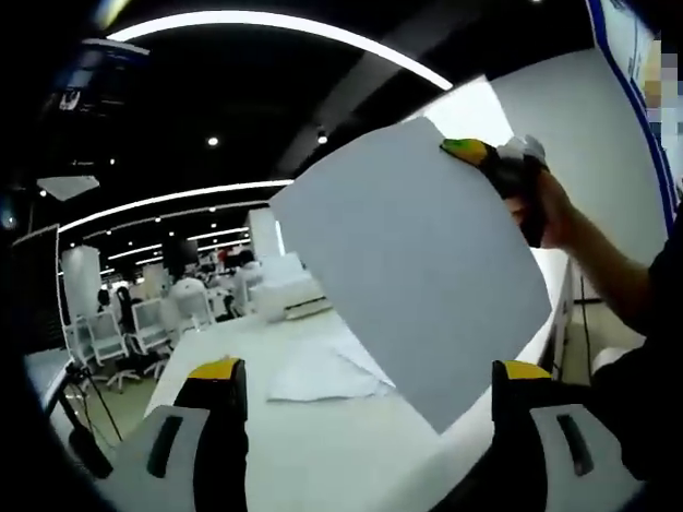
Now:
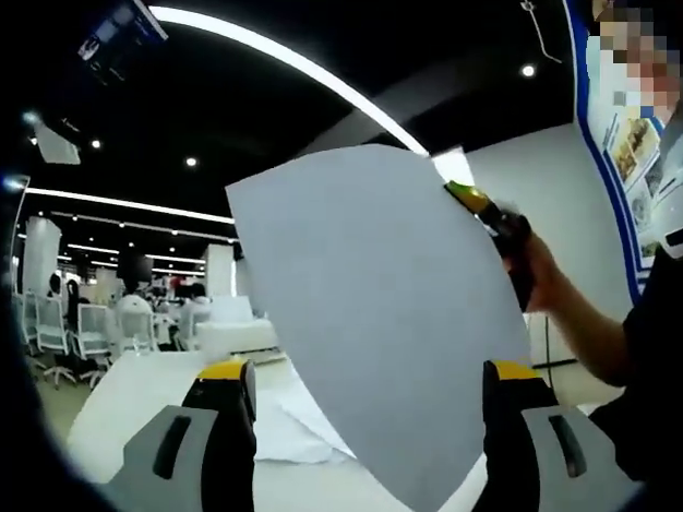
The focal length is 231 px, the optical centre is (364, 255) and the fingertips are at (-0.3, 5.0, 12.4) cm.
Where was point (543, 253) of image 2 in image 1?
[554, 189]
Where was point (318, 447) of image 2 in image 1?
[366, 382]
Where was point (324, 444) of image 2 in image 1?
[371, 378]
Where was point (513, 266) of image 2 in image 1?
[522, 206]
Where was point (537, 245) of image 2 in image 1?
[547, 180]
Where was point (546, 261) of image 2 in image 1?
[557, 197]
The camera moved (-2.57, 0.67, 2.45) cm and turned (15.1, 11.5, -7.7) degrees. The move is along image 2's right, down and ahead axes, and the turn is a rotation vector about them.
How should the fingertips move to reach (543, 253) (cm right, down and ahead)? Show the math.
Match in image 1: (554, 189)
Lens distortion: too large to triangulate
Depth by eye: about 21.0 cm
Right of the camera: about 21.1 cm
Down from the camera: about -0.2 cm
Offset = (right, down, depth) - fingertips = (21.1, -0.2, 21.0) - (-0.3, 5.0, 12.4) = (21.4, -5.2, 8.6) cm
Between the fingers? no
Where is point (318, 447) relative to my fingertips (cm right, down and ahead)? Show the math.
Match in image 1: (366, 382)
Lens distortion: too large to triangulate
Depth by eye: about 24.2 cm
Right of the camera: about -6.7 cm
Down from the camera: about 27.6 cm
Offset = (right, down, depth) - fingertips = (-6.7, 27.6, 24.2) - (-0.3, 5.0, 12.4) = (-6.4, 22.6, 11.8) cm
Between the fingers? no
